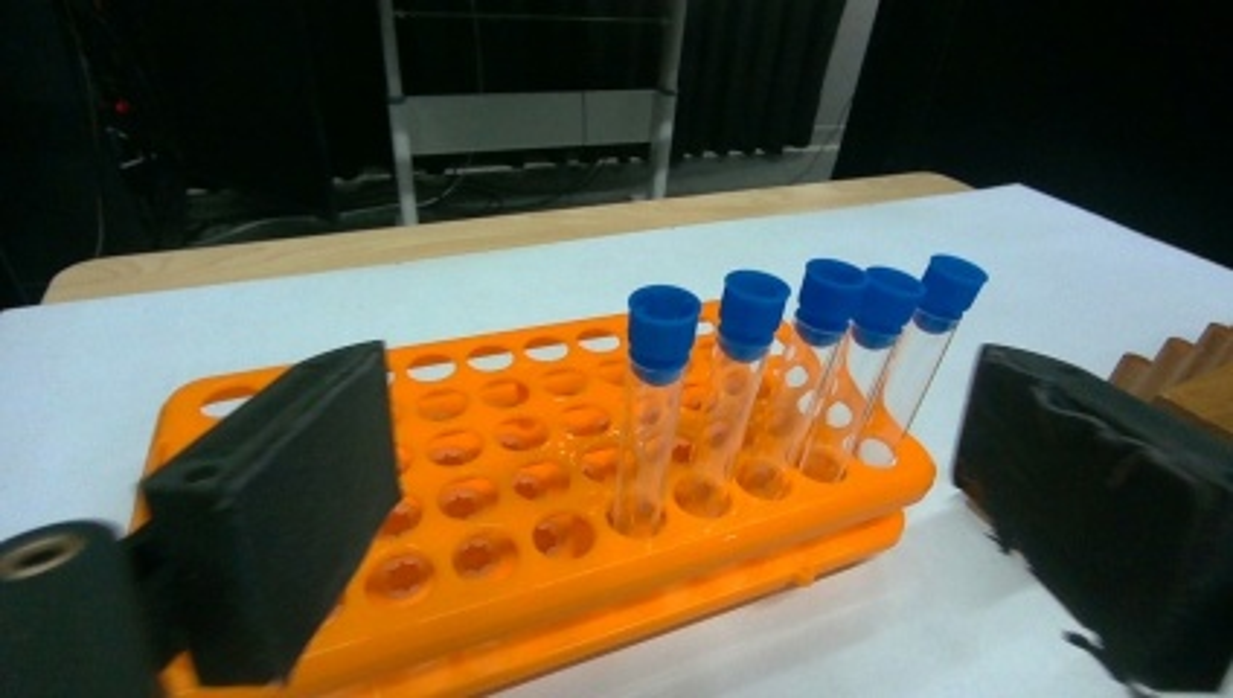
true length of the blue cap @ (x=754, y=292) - 1 in
